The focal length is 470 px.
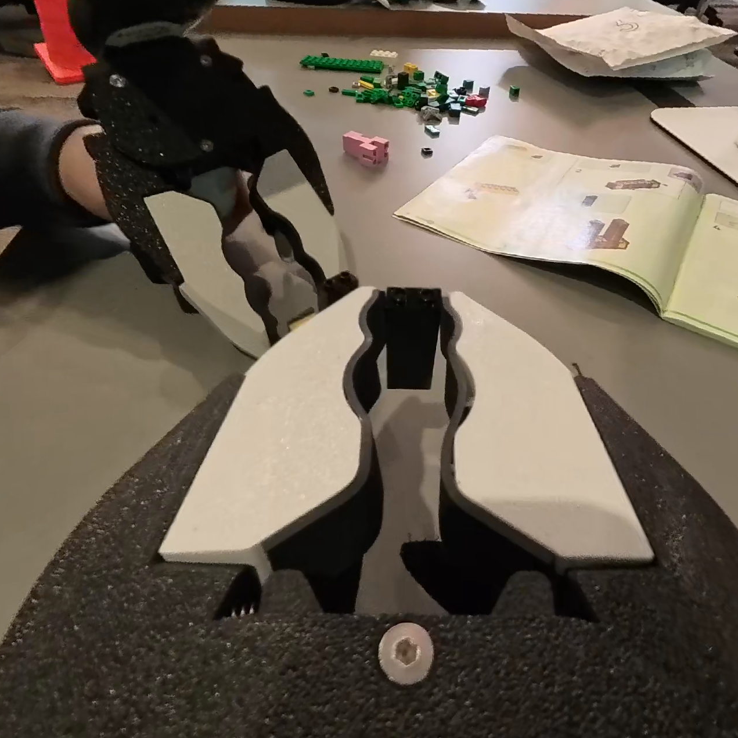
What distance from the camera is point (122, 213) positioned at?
20.8cm

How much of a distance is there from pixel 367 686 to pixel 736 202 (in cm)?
43.9

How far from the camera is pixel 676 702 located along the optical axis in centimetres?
4.7

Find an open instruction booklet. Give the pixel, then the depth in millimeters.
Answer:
(639, 232), 283 millimeters

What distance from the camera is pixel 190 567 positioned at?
0.067 meters

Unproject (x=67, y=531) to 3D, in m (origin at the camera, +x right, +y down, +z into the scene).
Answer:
(-0.111, 0.058, 0.193)

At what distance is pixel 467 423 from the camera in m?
0.083

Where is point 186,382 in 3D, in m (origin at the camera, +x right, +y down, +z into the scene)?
(-0.086, 0.004, 0.238)

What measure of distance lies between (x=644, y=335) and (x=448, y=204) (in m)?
0.168

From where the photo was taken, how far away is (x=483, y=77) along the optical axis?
52.3 centimetres

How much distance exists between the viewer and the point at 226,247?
310 millimetres

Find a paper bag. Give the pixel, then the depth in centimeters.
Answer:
(621, 39), 48.2 centimeters

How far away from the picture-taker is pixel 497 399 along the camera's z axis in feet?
0.287

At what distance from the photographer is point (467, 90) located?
1.615 feet
